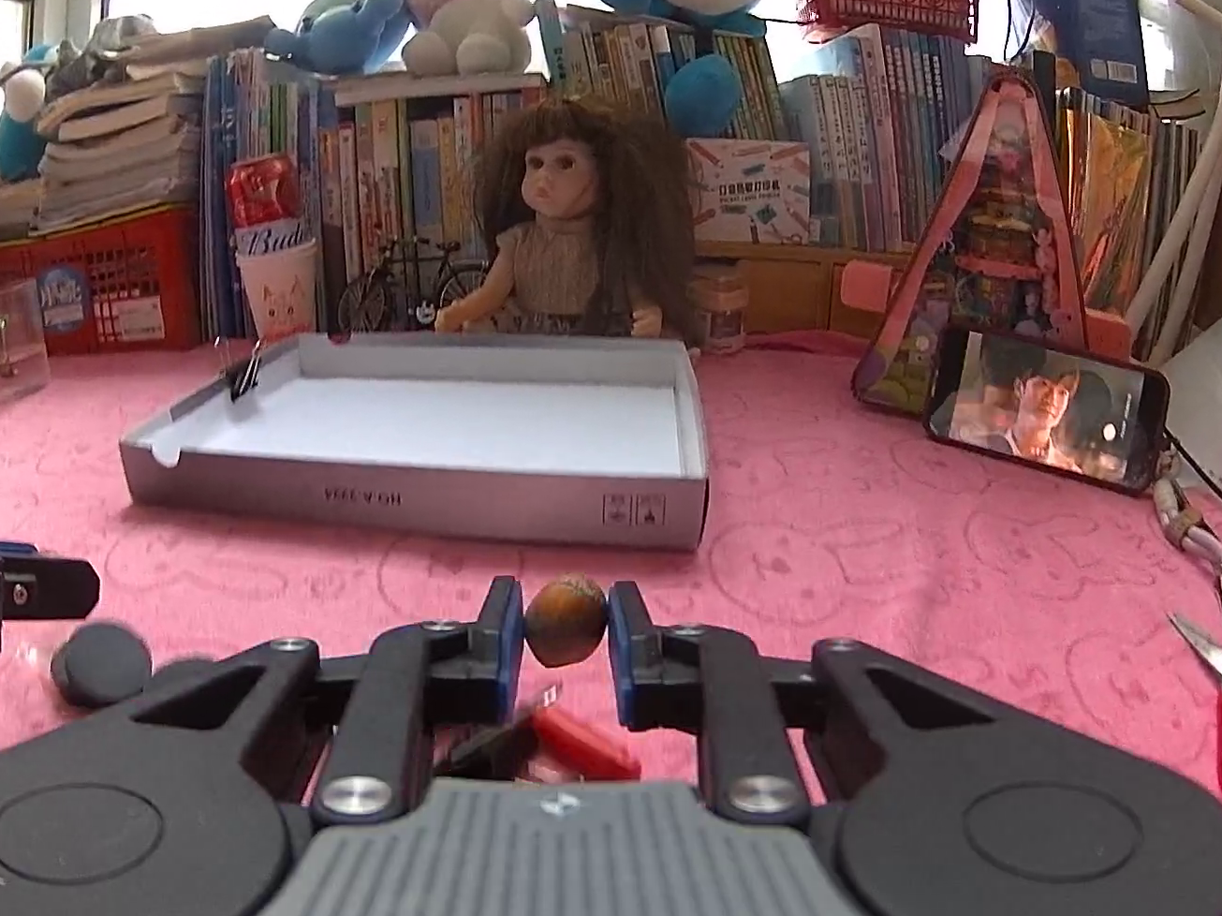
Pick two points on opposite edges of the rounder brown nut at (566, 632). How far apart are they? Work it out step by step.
Actual span ≈ 1.6 cm
Opposite edges: (564, 576), (568, 665)
Span in the image = √((568 − 564)² + (665 − 576)²) = 89 px
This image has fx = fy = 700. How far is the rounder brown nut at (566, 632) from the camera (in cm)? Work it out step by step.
Distance from the camera = focal length × actual span / span in the image = 700 × 1.6 / 89 = 12.6 cm
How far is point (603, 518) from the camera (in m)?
0.299
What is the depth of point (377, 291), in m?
0.655
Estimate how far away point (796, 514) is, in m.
0.332
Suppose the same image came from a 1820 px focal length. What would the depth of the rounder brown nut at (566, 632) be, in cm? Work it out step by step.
Distance from the camera = focal length × actual span / span in the image = 1820 × 1.6 / 89 = 32.7 cm
